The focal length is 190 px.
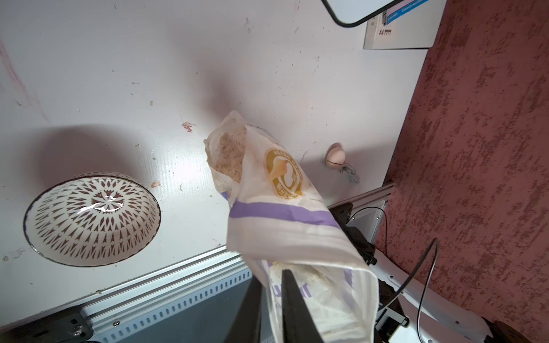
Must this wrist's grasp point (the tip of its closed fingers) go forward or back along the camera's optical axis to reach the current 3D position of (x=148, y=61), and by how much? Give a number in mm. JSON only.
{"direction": "forward", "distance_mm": 130}

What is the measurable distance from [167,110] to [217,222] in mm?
204

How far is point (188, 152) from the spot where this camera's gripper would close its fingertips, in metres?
0.243

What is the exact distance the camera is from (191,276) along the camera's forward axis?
1.267 ft

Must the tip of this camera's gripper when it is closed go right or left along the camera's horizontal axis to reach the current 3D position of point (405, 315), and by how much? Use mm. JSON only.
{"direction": "right", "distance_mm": 205}

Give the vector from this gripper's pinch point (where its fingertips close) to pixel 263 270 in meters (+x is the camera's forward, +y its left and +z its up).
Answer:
(-0.008, 0.004, 0.008)

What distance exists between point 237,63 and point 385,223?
2.445 feet

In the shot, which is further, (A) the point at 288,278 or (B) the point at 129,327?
(B) the point at 129,327

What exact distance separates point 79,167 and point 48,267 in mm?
143

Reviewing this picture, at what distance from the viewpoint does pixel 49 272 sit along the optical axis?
0.260m

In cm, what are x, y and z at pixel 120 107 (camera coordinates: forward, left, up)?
(22.9, 18.0, 7.0)

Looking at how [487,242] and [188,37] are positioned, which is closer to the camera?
[188,37]

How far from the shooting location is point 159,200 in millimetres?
296

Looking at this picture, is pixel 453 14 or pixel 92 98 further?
pixel 453 14

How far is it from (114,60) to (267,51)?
0.190 m

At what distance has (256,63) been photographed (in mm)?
286

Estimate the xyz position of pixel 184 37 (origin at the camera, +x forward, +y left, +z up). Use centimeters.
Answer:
(23.3, 10.7, 15.1)

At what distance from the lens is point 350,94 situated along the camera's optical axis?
40.6cm

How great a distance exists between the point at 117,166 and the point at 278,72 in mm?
262

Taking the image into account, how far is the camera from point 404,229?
2.204 feet

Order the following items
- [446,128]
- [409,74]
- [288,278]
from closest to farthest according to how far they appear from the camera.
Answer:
1. [288,278]
2. [409,74]
3. [446,128]

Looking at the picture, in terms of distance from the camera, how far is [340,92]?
39.1 cm

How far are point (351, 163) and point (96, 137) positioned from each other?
0.500 metres

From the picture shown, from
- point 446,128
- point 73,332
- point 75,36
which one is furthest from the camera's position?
point 446,128

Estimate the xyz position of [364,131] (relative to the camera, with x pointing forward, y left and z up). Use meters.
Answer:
(0.478, -0.228, 0.089)

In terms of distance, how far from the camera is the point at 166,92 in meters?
0.246

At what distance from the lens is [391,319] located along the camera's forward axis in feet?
0.979
